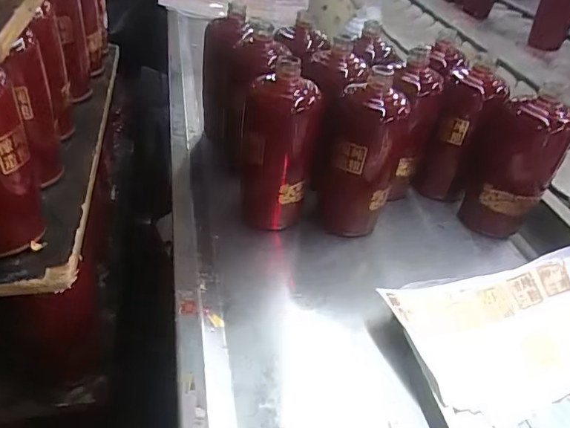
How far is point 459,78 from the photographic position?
2.081 ft

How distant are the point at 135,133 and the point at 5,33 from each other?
87.4 centimetres

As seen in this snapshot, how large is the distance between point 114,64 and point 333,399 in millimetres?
677

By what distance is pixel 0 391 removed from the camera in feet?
1.754

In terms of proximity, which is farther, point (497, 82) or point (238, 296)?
point (497, 82)

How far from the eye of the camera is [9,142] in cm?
38.6

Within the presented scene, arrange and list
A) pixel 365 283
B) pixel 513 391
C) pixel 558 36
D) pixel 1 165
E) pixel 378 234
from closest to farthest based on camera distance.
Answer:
1. pixel 1 165
2. pixel 513 391
3. pixel 365 283
4. pixel 378 234
5. pixel 558 36

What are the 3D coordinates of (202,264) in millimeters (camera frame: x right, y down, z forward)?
(-87, 53, 506)

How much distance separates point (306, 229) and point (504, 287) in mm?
223

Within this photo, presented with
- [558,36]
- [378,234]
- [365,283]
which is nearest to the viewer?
[365,283]

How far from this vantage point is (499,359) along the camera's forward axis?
0.454 m

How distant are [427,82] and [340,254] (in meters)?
0.238

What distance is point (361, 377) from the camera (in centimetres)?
43.0

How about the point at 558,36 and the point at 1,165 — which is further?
the point at 558,36

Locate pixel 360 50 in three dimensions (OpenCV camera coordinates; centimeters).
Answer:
(10.3, -22.4, 66.6)

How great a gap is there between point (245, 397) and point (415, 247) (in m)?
0.278

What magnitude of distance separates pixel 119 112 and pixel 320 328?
899 mm

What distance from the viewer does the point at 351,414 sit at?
39.8 centimetres

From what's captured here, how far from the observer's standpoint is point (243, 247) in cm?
54.0

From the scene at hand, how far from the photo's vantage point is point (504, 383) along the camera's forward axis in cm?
43.6

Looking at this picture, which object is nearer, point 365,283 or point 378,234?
point 365,283

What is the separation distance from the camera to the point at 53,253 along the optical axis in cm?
45.3

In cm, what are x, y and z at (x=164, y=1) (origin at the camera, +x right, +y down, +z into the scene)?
(-30.0, -52.8, 120.1)
